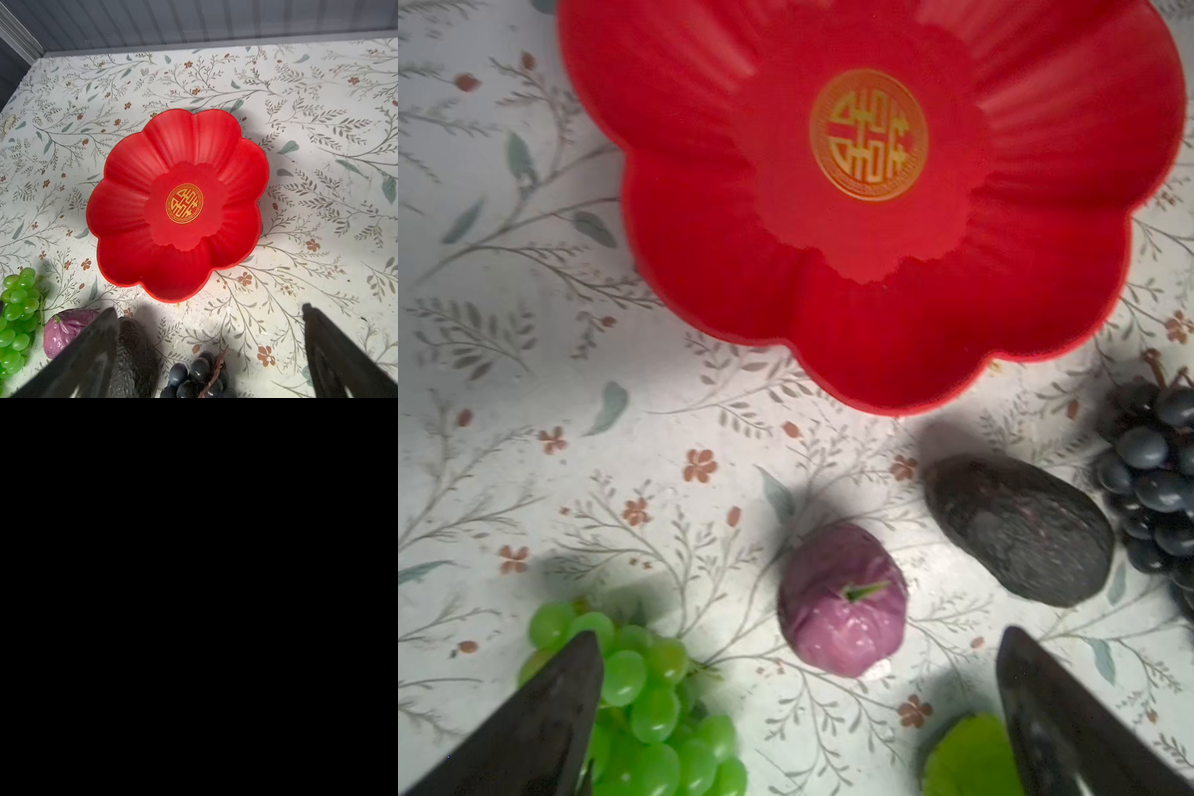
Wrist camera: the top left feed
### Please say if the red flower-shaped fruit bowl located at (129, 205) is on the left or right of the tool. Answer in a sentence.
For alignment with the red flower-shaped fruit bowl located at (129, 205), the direction of travel is left.

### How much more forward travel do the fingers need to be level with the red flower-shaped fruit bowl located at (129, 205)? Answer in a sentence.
Measured along the approach axis, the fingertips are short of the red flower-shaped fruit bowl located at (129, 205) by 9.5 inches.

